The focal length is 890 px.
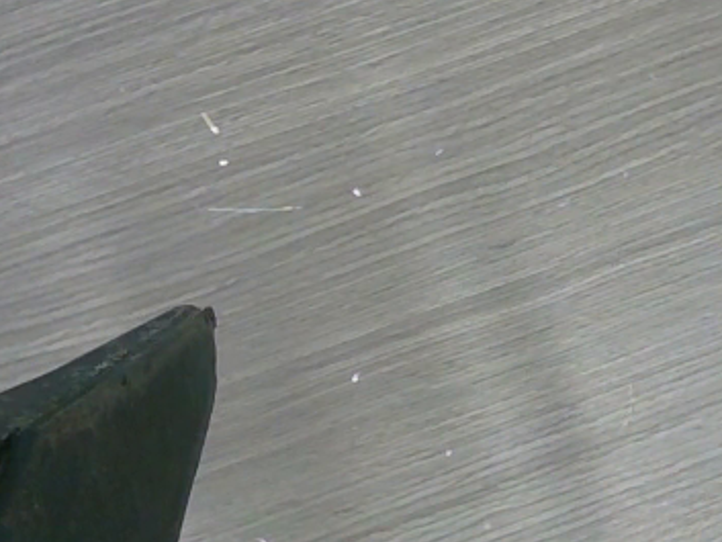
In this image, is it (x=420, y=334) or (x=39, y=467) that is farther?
(x=420, y=334)

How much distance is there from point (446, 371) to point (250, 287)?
0.08 meters

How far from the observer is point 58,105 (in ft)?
1.25

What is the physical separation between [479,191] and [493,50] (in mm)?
60

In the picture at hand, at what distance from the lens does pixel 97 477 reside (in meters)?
0.11

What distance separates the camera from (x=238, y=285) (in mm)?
359

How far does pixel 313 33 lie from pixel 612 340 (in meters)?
0.17

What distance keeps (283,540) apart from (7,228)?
16.7 centimetres

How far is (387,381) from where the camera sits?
345 mm

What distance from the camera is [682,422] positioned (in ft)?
1.07

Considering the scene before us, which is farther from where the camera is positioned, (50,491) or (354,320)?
(354,320)

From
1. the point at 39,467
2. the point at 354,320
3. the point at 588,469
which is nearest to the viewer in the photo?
the point at 39,467

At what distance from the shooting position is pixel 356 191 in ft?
1.17

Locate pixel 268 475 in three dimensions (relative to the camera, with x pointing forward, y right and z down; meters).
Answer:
(0.347, -0.033, 0.077)

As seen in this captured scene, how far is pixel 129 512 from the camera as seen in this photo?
0.393ft

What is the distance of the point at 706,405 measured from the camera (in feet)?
1.06

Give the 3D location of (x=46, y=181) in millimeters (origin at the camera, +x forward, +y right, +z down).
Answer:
(377, -125, -37)

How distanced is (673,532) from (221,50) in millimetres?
262

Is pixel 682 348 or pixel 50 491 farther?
pixel 682 348

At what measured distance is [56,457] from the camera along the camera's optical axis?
10.1 cm

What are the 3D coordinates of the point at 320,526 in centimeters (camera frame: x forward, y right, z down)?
(34.1, -1.4, 9.5)

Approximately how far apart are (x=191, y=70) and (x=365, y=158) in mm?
82

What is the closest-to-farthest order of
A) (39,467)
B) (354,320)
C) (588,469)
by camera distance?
1. (39,467)
2. (588,469)
3. (354,320)
